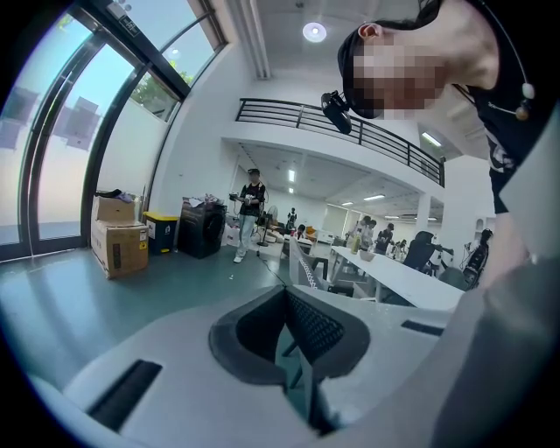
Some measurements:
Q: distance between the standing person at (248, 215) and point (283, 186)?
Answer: About 350.1 cm.
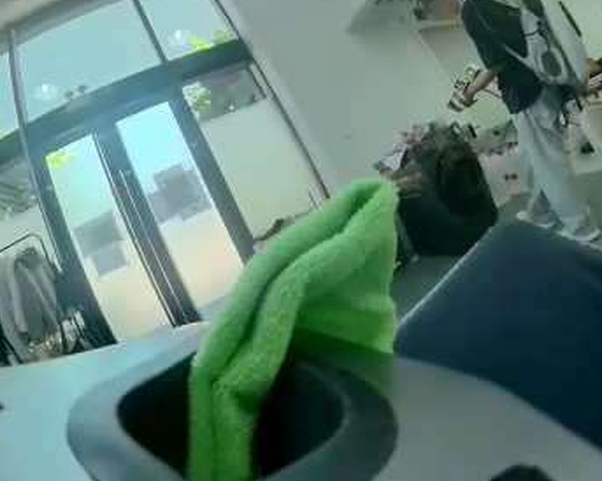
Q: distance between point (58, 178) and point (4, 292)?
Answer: About 117.2 cm.
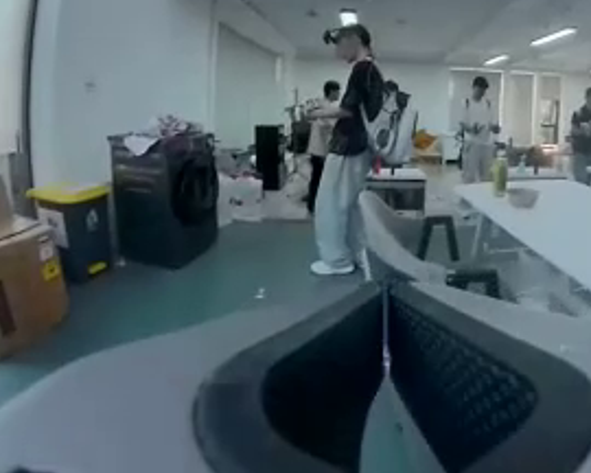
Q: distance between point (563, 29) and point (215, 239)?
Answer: About 480.1 cm.
